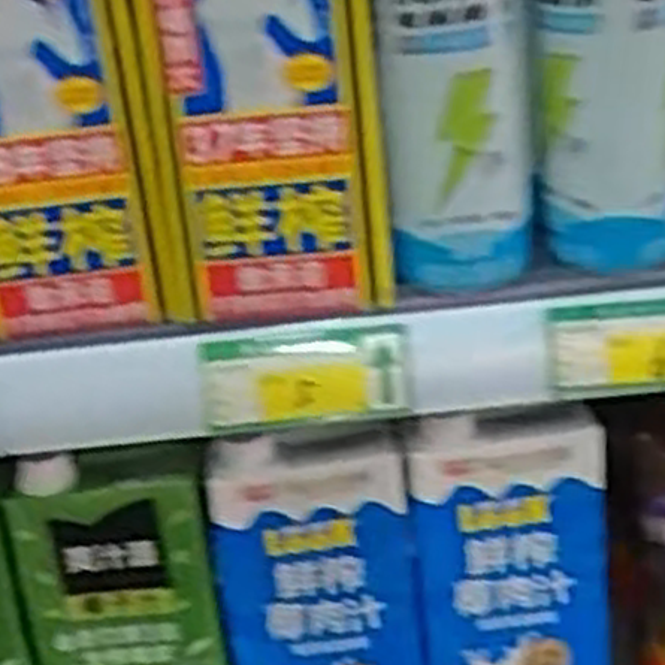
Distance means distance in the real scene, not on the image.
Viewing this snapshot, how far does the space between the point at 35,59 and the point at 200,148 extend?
0.256 ft

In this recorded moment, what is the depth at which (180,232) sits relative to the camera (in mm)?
510

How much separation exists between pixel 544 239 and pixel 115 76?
0.693ft

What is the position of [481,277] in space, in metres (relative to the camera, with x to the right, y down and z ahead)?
(0.067, -0.025, 0.523)

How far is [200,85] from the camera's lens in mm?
478

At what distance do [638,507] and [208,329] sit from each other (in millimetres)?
248

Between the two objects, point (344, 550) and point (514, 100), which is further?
point (344, 550)

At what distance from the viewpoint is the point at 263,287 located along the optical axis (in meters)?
0.520

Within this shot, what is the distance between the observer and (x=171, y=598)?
59.9 cm

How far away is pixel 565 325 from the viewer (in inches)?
20.42

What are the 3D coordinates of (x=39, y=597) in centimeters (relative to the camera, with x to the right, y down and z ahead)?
(-14.8, 13.3, 59.4)

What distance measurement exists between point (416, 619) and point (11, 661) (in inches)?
8.29

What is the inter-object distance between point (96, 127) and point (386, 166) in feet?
0.412

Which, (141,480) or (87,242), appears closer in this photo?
(87,242)

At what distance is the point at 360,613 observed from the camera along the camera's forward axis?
614 millimetres

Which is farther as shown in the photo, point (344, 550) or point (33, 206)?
point (344, 550)

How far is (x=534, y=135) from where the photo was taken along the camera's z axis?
1.706ft

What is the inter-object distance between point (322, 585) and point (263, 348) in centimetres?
14.8

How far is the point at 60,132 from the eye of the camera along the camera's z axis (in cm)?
48.4

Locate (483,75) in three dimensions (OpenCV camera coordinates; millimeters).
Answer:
(63, -107, 478)

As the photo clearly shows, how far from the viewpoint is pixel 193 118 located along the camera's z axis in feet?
1.585
